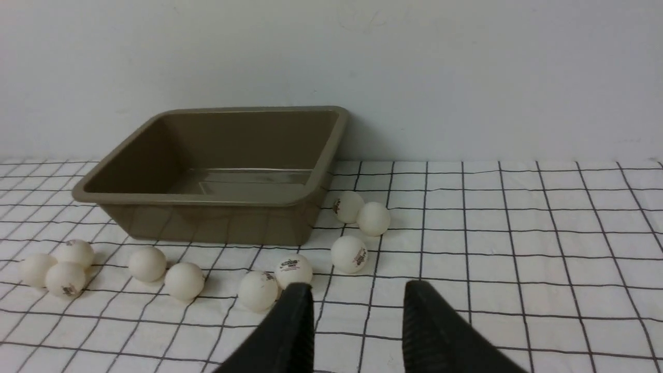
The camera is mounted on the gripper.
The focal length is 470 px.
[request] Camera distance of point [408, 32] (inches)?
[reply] 22.6
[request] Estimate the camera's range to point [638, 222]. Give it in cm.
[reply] 51.6
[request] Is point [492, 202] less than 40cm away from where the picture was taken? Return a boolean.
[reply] False
